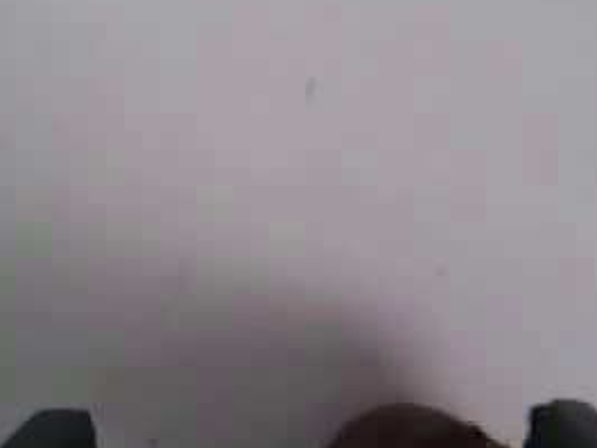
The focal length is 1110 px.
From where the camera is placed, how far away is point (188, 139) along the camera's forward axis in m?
0.143

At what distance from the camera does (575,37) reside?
0.445 ft

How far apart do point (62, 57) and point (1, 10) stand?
0.010m

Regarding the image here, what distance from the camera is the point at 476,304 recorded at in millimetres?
139

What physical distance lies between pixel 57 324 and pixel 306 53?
0.156ft

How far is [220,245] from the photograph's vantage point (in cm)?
14.3

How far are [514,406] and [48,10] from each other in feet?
0.256

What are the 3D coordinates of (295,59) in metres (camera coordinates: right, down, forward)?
(0.000, -0.021, 0.141)

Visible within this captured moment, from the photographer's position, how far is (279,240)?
0.466 ft

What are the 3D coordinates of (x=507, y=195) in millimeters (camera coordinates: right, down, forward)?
(26, -4, 138)

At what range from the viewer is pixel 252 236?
14.3 centimetres

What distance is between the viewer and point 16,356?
14.6 centimetres

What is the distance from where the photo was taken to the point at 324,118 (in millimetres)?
141

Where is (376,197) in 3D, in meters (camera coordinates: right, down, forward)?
(0.010, -0.003, 0.140)

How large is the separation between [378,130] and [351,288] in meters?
0.020

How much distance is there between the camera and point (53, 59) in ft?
0.475

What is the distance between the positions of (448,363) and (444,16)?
43 millimetres

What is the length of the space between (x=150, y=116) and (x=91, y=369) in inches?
1.32
